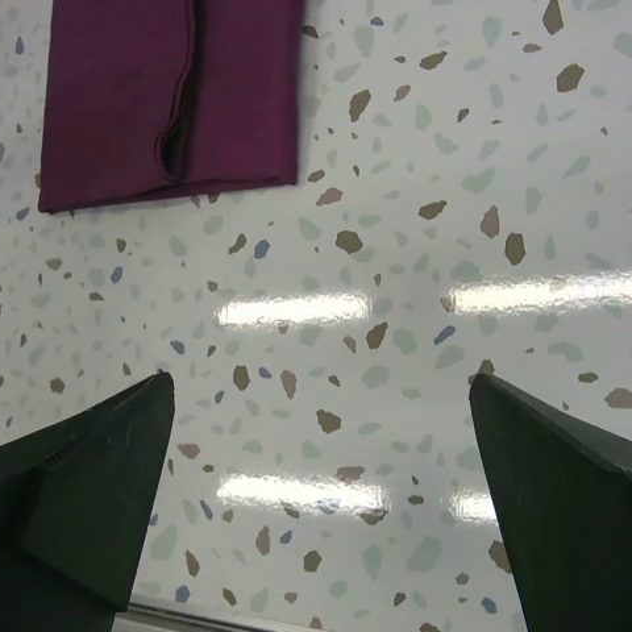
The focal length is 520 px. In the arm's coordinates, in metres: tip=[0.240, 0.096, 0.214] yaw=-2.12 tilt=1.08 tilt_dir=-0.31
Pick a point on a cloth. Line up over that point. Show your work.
Cloth: at (171, 92)
Where the gripper would land: (452, 395)
Error right in the picture ≈ -0.203 m
Error up in the picture ≈ 0.238 m
Picture right, in the arm's axes = (cos(yaw), sin(yaw)) = (cos(-2.12), sin(-2.12)) = (-0.522, -0.853)
Picture up, in the arm's axes = (-sin(yaw), cos(yaw)) = (0.853, -0.522)
Move = error right · picture right + error up · picture up = -0.203 · (-0.522, -0.853) + 0.238 · (0.853, -0.522) = (0.309, 0.049) m
Goal = tip + move = (0.240, 0.096) + (0.309, 0.049) = (0.549, 0.145) m
Length of the move = √(0.309² + 0.049²) = 0.313 m
Lined up before the move (within 0.02 m)? 0.313 ≥ 0.02, so no
